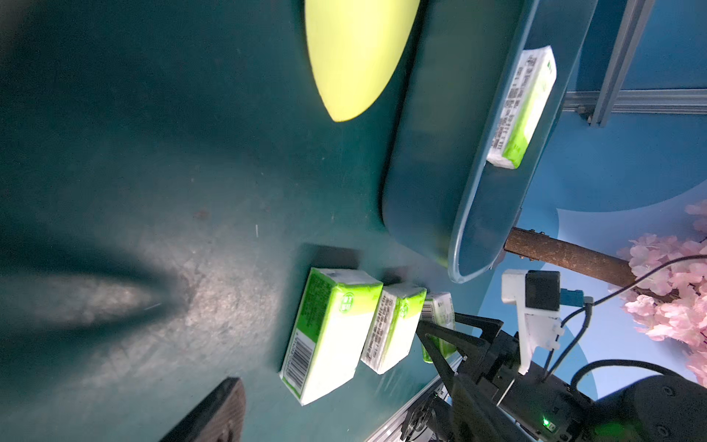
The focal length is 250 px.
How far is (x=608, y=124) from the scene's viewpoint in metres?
0.648

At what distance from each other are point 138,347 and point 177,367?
0.021 metres

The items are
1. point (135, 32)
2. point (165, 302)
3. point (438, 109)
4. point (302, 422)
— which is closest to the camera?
point (135, 32)

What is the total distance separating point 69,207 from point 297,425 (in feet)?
0.664

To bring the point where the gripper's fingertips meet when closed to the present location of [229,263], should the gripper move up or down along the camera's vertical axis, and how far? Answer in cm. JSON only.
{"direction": "up", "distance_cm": 3.9}

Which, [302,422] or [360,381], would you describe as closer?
[302,422]

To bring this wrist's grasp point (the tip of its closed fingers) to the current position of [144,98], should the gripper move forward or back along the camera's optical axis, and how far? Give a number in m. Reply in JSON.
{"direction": "back", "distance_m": 0.019}

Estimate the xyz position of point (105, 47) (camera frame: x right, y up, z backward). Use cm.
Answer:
(-6.6, 4.8, -6.7)

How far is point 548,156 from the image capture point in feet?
2.345

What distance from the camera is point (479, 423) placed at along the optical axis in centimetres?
7.0

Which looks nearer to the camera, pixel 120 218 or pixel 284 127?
pixel 120 218

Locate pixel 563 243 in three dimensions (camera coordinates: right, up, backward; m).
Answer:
(0.499, -0.015, -0.571)

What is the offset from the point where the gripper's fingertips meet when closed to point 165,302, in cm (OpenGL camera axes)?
(-7.4, 2.6, -0.4)

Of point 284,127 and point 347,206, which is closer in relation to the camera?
point 284,127

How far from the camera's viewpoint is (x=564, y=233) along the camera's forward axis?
67.9 centimetres

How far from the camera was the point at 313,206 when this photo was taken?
13.9 centimetres

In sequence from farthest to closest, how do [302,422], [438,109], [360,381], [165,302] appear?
[360,381], [302,422], [438,109], [165,302]

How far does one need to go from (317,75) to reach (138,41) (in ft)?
0.210

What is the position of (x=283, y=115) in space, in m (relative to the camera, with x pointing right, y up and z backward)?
(-0.029, 0.050, -0.109)

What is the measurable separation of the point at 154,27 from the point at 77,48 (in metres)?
0.020

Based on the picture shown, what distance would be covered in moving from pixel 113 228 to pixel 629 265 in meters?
0.747

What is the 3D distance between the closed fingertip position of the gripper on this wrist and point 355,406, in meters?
0.218

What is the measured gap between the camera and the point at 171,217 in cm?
9.1

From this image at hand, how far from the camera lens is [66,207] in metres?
0.071

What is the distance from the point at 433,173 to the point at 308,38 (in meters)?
0.089

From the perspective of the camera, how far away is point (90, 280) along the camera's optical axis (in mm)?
80

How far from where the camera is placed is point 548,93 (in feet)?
0.672
